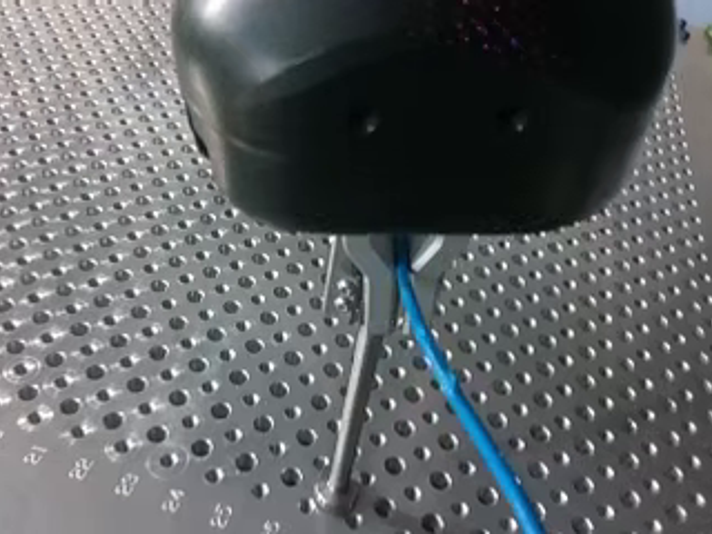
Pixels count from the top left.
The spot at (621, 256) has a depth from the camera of 41.7 cm.
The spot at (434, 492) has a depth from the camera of 28.1 cm.
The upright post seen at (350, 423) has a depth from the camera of 23.8 cm.
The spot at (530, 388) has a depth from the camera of 33.0 cm.
